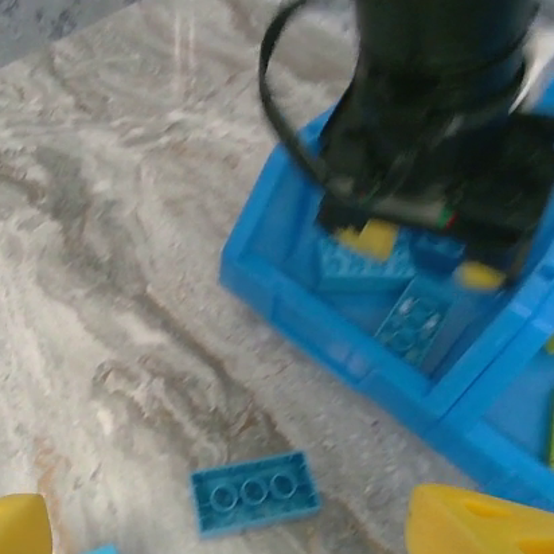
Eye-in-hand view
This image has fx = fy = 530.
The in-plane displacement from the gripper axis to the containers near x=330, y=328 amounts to 5.9 centimeters right and 5.9 centimeters down.
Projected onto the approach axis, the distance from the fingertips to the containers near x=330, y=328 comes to 19.1 centimeters.
